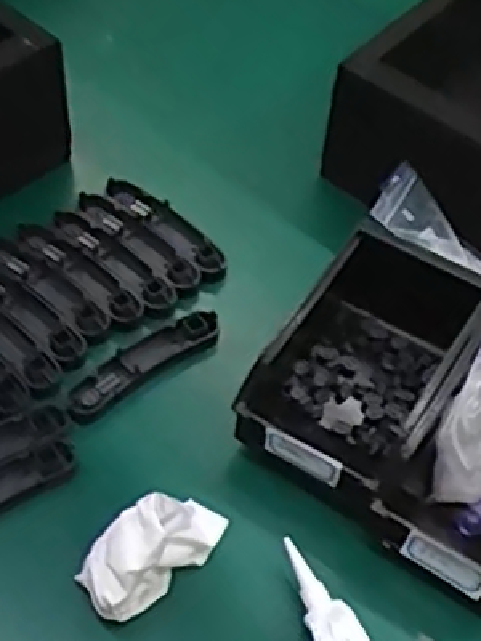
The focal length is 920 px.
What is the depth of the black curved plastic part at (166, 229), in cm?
71.7
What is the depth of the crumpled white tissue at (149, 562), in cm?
53.1
